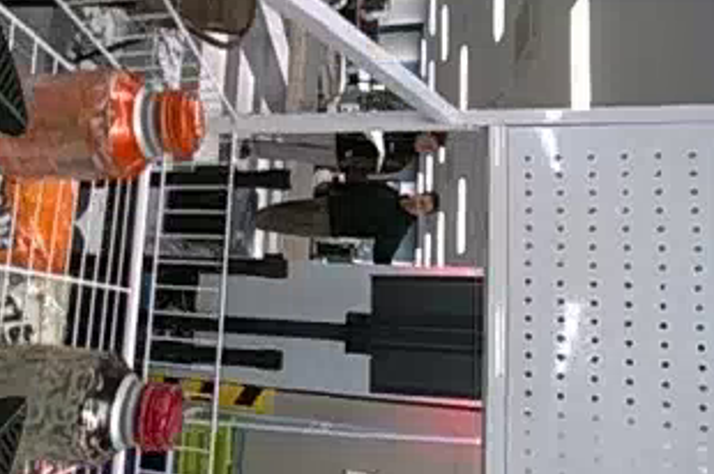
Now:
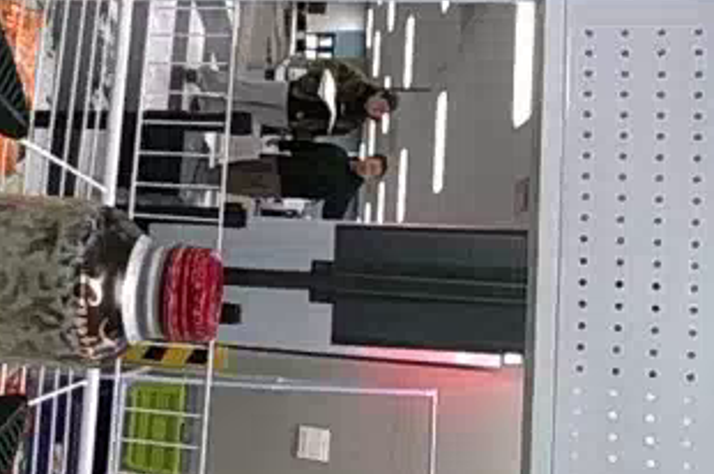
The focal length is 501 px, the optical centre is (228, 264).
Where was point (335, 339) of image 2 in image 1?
[374, 387]
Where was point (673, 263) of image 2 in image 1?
[609, 340]
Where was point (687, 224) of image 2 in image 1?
[621, 306]
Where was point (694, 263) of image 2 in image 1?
[629, 340]
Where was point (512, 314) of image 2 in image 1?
hidden
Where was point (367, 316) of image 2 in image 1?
[402, 366]
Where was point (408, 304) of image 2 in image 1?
[444, 352]
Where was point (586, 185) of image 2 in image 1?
[527, 274]
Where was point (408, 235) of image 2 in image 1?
[441, 286]
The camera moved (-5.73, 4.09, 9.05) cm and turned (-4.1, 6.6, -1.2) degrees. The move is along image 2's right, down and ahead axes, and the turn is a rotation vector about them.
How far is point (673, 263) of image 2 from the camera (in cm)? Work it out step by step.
Match in image 1: (609, 340)
Lens distortion: small
With the camera's turn undone = (609, 340) rotated by (4.1, -6.6, 1.2) degrees = (521, 306)
Disparity in x = 521 - 673 = -152 px
Pixels from centre = 521 - 228 = 293 px
Depth = (focal length * move right - pixels from centre * move ahead) / disparity = (501 * (-5.73) - 293 * 9.05) / (-152) = (-2870.73 - 2651.65) / (-152) = -5522.38 / (-152) = 36.3 cm
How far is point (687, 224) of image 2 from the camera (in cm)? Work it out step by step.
Match in image 1: (621, 306)
Lens distortion: small
With the camera's turn undone = (621, 306) rotated by (4.1, -6.6, 1.2) degrees = (533, 275)
Disparity in x = 533 - 687 = -154 px
Pixels from centre = 533 - 228 = 305 px
Depth = (focal length * move right - pixels from centre * move ahead) / disparity = (501 * (-5.73) - 305 * 9.05) / (-154) = (-2870.73 - 2760.25) / (-154) = -5630.98 / (-154) = 36.6 cm
